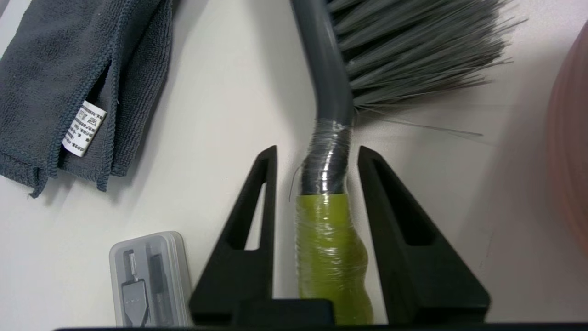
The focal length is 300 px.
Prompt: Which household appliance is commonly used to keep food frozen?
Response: A freezer

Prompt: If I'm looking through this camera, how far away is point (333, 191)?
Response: 102 mm

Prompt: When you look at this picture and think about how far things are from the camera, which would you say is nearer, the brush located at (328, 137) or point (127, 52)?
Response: the brush located at (328, 137)

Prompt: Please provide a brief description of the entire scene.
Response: Two black gripper fingers are positioned on either side of a dark handle with a yellow-green section wrapped in clear film, and grey bristles extend near its upper part. A dark grey cloth with a white label lies at the upper left, and a small clear case is at the lower left. Part of a pinkish, rounded object is visible at the right edge, and everything is set against a white surface.

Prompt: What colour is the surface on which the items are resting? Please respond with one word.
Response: White

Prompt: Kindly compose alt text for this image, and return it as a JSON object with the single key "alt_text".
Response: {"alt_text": "Black gripper fingers on either side of a brush handle with a yellow-green grip, beside a dark grey cloth and a small clear case on a white surface."}

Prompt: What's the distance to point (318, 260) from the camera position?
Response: 98 mm

